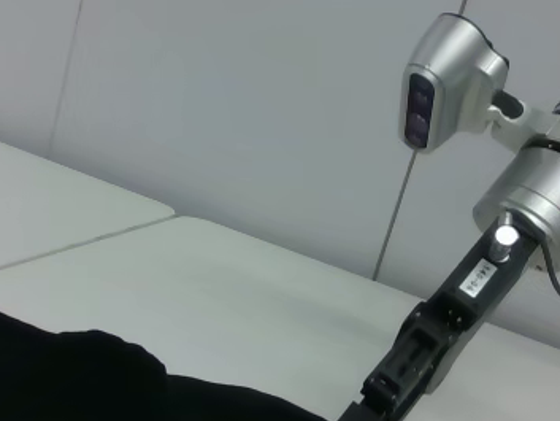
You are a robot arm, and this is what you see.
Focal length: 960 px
The point at x=89, y=40 — depth?
Answer:
Approx. 1019mm.
What's the z-distance of the point at x=15, y=124 from the camera?
Answer:
Approx. 1055mm.
What's the distance between the point at x=172, y=350 and the point at x=15, y=124?
Answer:
Approx. 512mm.
Is the point at x=172, y=350 further away from the camera than the point at x=19, y=97?
Answer:
No.
In this picture, how far from the camera is the point at x=513, y=42?
Answer:
Approx. 898mm.
